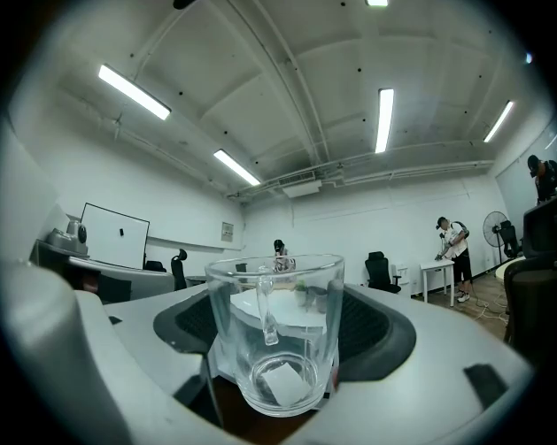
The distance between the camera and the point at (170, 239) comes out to 2.36 meters.
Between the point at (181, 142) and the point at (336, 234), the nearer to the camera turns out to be the point at (181, 142).
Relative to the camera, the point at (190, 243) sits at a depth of 2.77 meters.
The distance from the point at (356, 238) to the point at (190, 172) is 4.22 meters.
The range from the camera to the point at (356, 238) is 2.83 meters.
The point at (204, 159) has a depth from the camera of 2.69 meters.
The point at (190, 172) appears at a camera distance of 2.78 meters.
